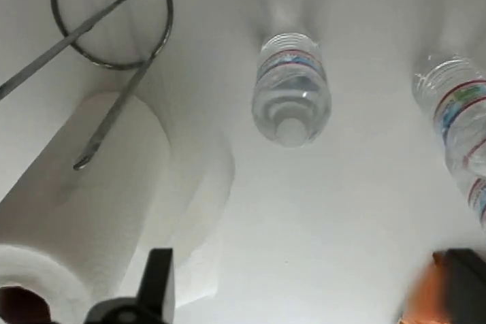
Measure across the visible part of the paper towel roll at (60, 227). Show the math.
Real size ≈ 11.3 cm
Opposite edges: (12, 187), (121, 280)
Size in the image = sqrt((121 - 12)^2 + (280 - 187)^2) = 143 px
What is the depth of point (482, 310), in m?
0.14
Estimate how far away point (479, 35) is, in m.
0.49
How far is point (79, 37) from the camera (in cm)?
53.2
